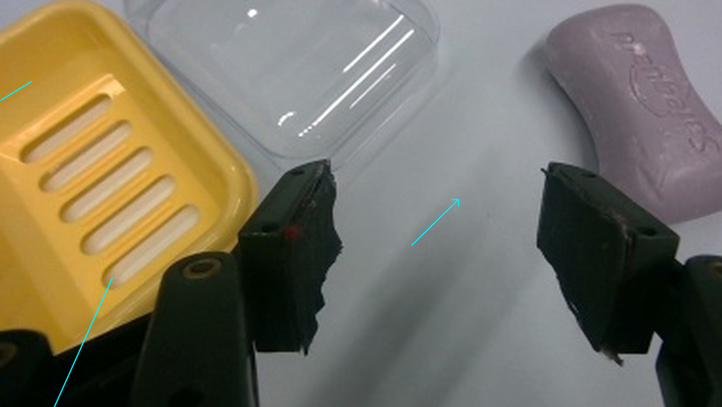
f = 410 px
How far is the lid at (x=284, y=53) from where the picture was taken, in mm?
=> ~195 mm
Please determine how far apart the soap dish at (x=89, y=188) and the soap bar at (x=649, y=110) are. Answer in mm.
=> ~220 mm
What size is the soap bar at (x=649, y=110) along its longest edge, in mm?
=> ~89 mm
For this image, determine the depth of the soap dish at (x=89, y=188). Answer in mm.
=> ~166 mm
